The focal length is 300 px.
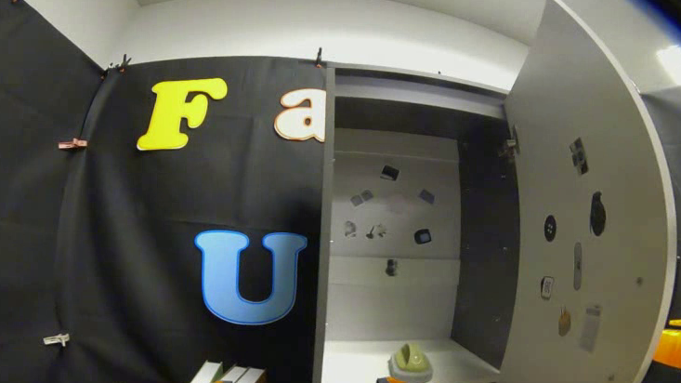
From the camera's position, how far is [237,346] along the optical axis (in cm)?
72.7

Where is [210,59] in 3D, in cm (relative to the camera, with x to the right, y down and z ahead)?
(-46.1, -59.7, 96.3)

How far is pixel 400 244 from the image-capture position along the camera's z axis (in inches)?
30.02

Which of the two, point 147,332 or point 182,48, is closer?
point 147,332

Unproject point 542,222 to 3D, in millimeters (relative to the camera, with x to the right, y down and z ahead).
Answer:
(341, 39, 417)

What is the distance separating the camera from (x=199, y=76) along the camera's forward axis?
36.74 inches

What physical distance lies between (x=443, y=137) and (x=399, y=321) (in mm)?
582

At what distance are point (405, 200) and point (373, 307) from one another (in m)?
0.333

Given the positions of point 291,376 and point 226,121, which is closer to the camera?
point 291,376

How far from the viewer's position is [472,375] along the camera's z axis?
0.424 metres

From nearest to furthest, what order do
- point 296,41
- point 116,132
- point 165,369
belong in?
1. point 165,369
2. point 116,132
3. point 296,41

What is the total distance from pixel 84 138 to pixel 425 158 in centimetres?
111.1

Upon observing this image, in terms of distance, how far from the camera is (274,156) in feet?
2.972

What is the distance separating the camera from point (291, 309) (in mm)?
789

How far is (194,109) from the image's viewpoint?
0.889 meters

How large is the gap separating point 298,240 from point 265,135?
1.296 feet

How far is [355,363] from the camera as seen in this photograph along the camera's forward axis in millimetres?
507

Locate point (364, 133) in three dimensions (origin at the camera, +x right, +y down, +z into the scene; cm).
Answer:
(7.1, -18.8, 83.1)

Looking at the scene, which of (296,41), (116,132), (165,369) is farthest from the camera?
(296,41)

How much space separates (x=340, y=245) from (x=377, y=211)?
14.3 centimetres

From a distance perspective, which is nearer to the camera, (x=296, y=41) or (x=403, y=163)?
(x=403, y=163)

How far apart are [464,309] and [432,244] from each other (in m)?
0.213

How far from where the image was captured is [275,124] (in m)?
0.935
